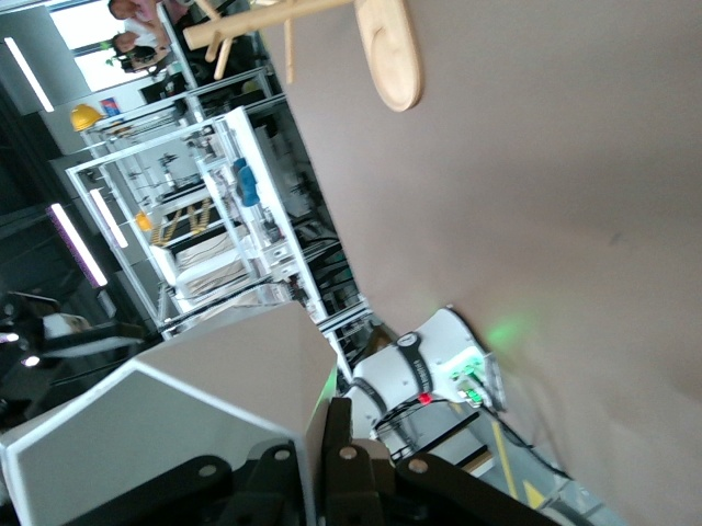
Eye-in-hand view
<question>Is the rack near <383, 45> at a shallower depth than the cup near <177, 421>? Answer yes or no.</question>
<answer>no</answer>
